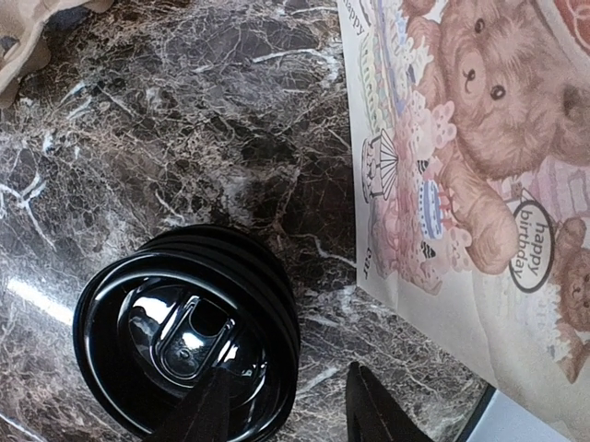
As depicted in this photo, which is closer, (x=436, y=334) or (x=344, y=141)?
(x=436, y=334)

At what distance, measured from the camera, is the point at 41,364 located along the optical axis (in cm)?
18.0

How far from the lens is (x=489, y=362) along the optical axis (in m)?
0.065

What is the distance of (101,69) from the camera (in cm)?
18.1

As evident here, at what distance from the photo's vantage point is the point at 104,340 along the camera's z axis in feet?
0.346

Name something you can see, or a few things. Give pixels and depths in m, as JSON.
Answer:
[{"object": "bear-print paper bag", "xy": [470, 166], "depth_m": 0.071}]

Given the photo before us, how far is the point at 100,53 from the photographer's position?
0.592 feet

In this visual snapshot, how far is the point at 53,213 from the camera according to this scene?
181 mm

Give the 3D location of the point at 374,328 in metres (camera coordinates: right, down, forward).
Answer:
(0.059, 0.071, 0.197)

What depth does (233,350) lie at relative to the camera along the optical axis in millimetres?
113

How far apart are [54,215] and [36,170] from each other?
3.9 cm

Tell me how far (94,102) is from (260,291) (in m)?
0.181

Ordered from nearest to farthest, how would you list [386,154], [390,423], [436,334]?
[390,423] → [436,334] → [386,154]

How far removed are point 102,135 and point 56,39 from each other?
0.107 m

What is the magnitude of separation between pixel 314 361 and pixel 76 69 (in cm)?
26.9

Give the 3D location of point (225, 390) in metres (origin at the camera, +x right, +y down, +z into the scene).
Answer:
(-0.020, 0.056, 0.094)

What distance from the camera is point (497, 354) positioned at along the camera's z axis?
0.062 m

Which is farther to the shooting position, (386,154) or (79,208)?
(79,208)
